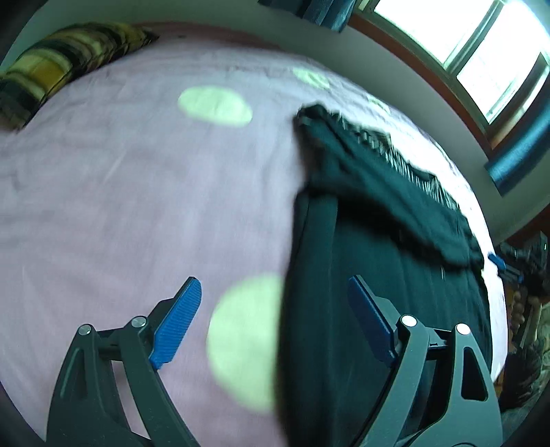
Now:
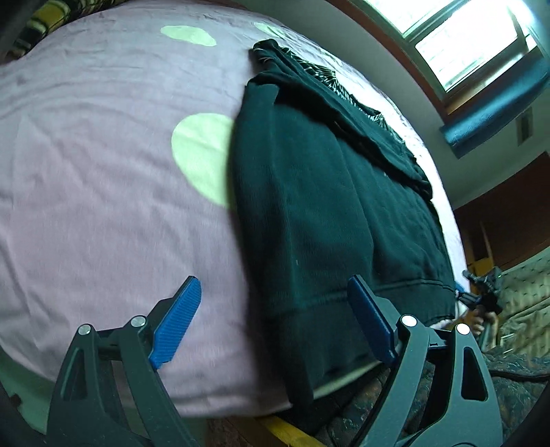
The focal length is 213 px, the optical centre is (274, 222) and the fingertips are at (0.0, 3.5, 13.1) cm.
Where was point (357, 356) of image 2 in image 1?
out of view
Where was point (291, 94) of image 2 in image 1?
[352, 207]
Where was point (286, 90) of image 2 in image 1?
[346, 204]
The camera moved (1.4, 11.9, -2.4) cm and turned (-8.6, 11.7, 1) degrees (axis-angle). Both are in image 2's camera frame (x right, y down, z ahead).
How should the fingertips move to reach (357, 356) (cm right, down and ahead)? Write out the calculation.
In image 1: out of view, so can't triangulate
Depth ≈ 14.9 cm
Right of the camera ≈ 7.3 cm
Down from the camera ≈ 11.7 cm
Offset = (right, down, depth) − fingertips = (7.3, 11.7, 14.9) − (0.0, 3.5, 13.1) = (7.3, 8.2, 1.8) cm
Between the fingers? no
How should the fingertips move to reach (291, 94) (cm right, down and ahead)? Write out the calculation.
In image 1: (352, 207)
Lens distortion: too large to triangulate
Depth ≈ 23.9 cm
Right of the camera ≈ 2.2 cm
Down from the camera ≈ -16.7 cm
Offset = (right, down, depth) − fingertips = (2.2, -16.7, 23.9) − (0.0, 3.5, 13.1) = (2.2, -20.2, 10.8) cm
Between the fingers? no
